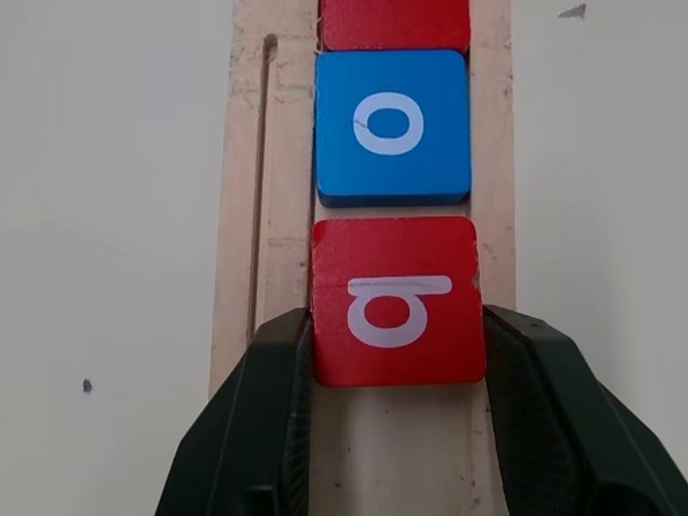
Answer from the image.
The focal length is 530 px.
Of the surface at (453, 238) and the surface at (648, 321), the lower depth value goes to the surface at (453, 238).
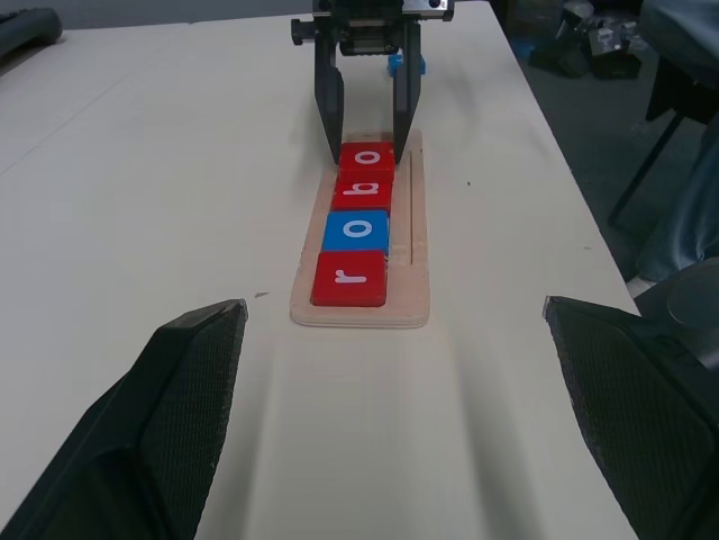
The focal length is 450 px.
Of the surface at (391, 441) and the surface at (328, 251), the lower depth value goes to the surface at (391, 441).
